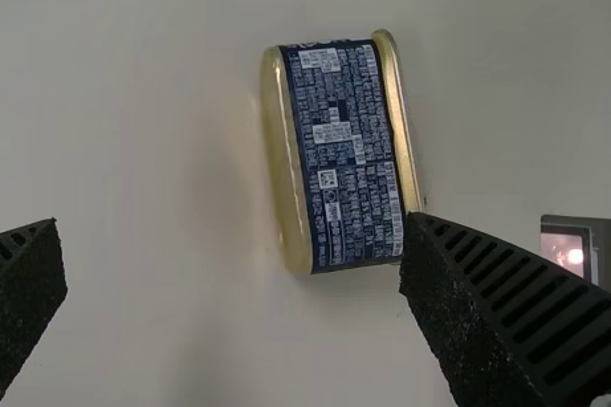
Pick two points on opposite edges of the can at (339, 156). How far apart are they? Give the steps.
Physical size ≈ 9.3 cm
Endpoints: (322, 43), (357, 267)
Apparent size = √((357 − 322)² + (267 − 43)²) = 227 px
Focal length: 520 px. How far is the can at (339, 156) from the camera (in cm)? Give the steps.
Depth = focal length × physical size / apparent size = 520 × 9.3 / 227 = 21.3 cm
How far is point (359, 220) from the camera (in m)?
0.206
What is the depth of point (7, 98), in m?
0.236
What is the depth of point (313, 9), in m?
0.264
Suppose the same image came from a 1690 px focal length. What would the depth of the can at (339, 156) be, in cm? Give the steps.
Depth = focal length × physical size / apparent size = 1690 × 9.3 / 227 = 69.2 cm
